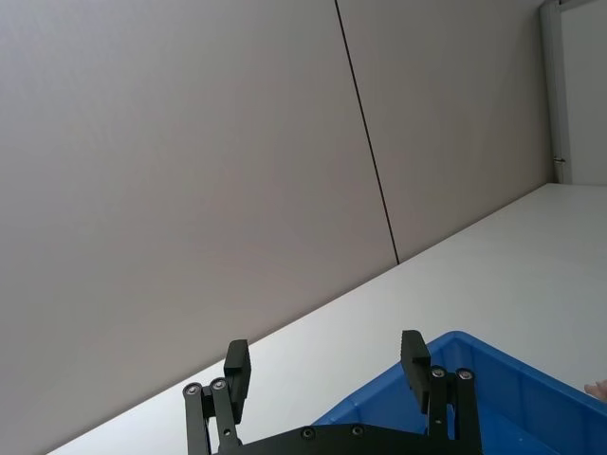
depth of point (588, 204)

Around 66.8 centimeters.

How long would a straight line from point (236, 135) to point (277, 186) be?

Around 9.2 centimeters.

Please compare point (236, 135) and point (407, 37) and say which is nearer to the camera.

Point (236, 135).

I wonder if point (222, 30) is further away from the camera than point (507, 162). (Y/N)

N.

